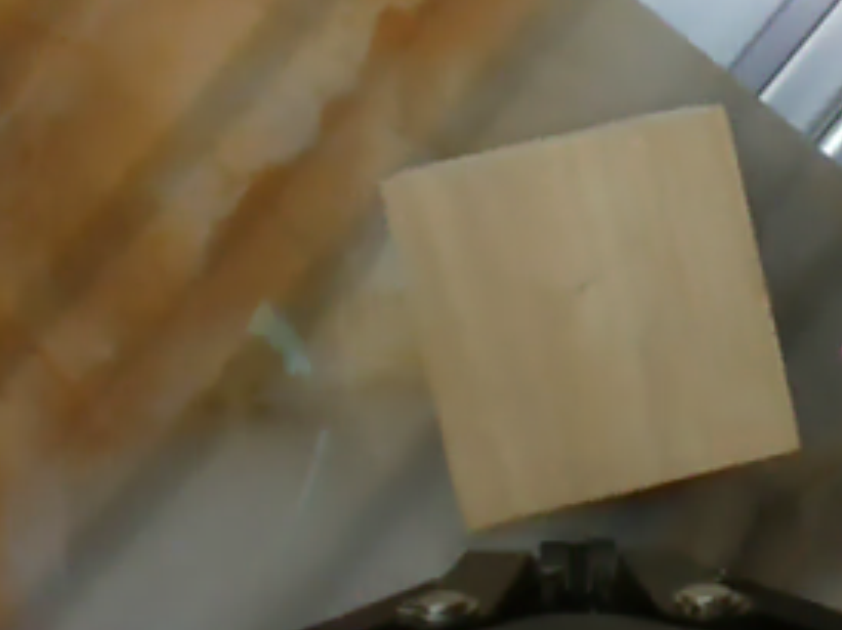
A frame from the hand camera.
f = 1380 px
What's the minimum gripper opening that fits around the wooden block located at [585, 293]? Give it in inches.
Somewhere near 2.3 inches.
